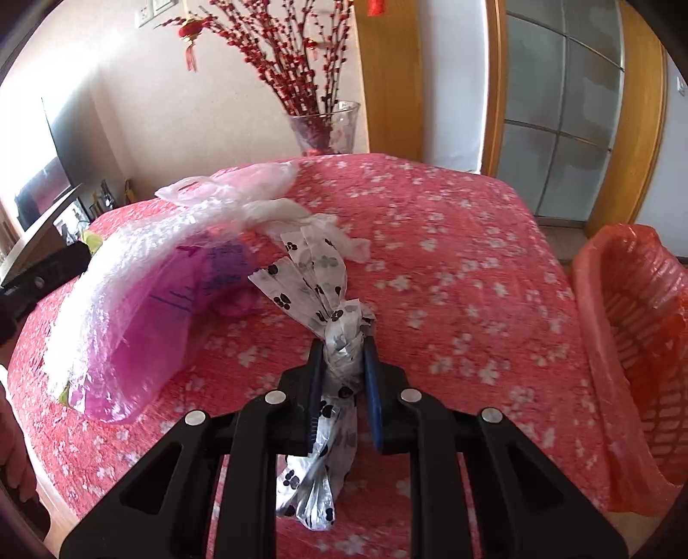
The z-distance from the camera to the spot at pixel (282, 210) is 18.5 centimeters.
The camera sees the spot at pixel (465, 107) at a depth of 58.9 centimeters.
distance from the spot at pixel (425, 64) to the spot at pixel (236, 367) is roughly 78.5 centimeters
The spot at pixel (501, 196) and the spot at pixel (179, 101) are 92.7 centimeters apart.
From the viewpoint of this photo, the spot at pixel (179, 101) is 59.4 centimeters away.
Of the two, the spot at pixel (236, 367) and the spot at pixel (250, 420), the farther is the spot at pixel (236, 367).
